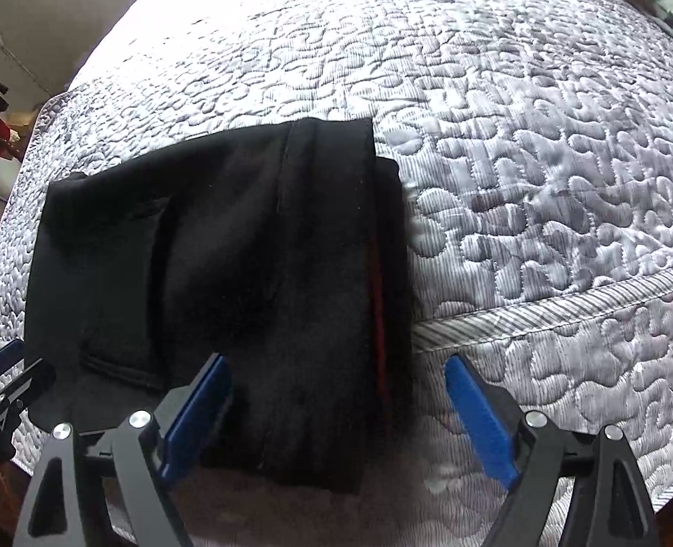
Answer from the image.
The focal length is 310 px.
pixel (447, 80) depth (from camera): 7.5 inches
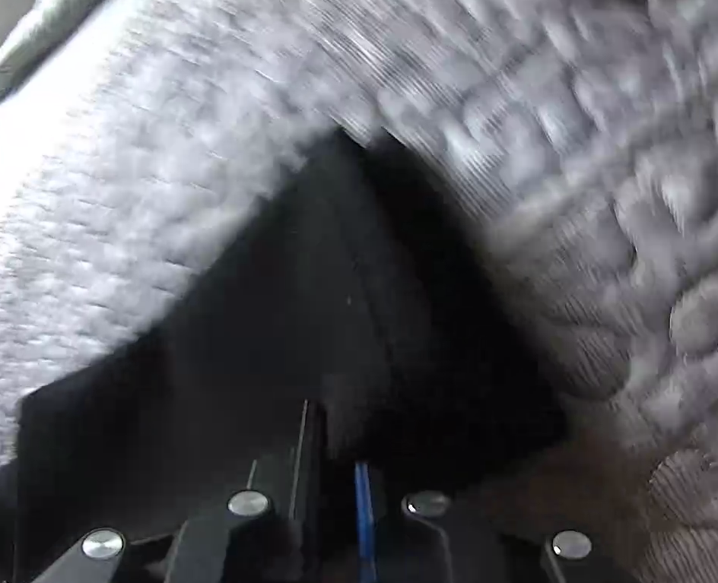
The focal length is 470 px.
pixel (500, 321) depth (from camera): 4.9 inches
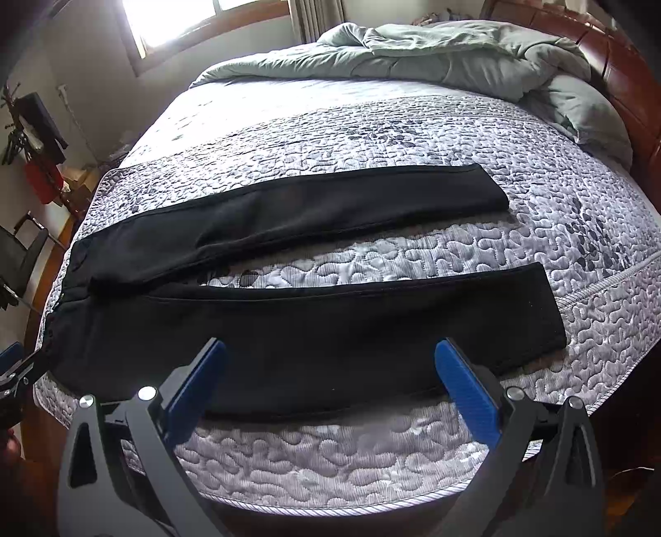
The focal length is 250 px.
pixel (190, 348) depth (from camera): 10.2 inches
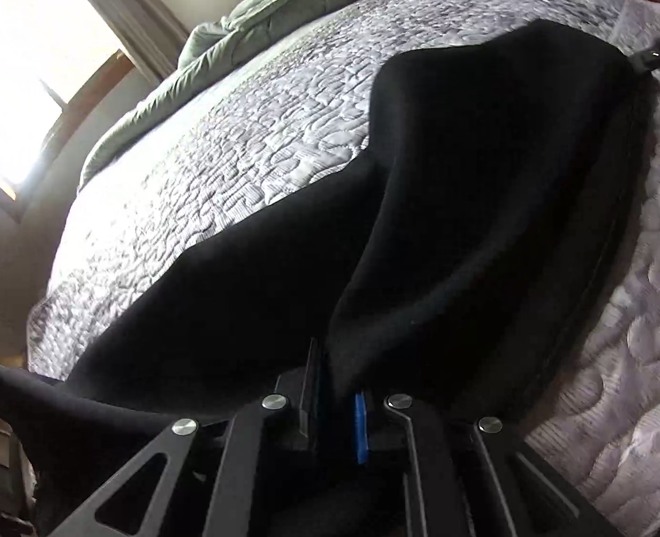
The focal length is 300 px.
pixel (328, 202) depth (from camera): 5.6 inches
